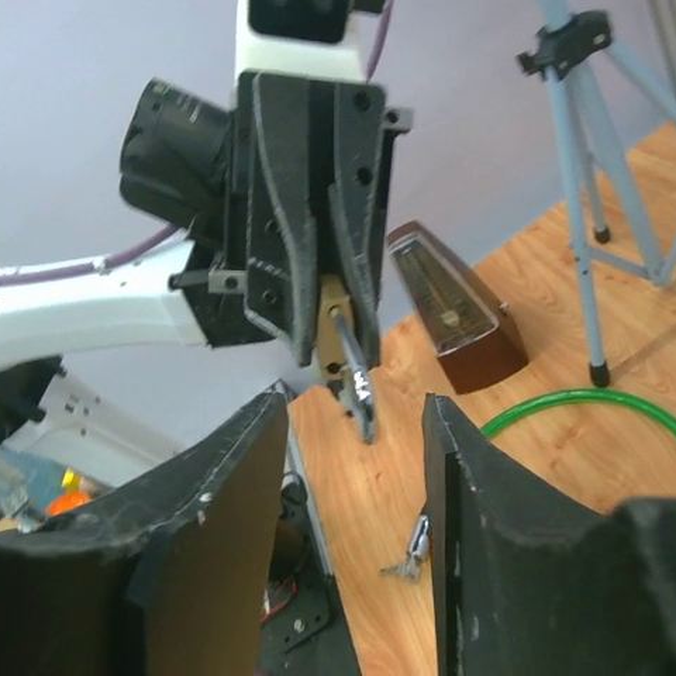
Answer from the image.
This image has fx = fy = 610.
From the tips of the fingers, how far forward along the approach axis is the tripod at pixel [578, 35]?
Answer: Approx. 380 mm.
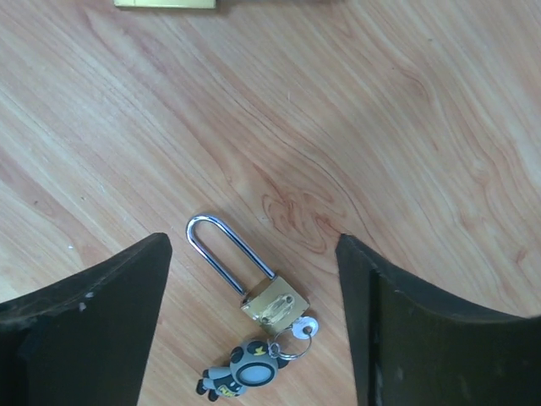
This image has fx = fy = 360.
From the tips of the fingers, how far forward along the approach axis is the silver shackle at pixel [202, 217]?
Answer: Approx. 36 mm.
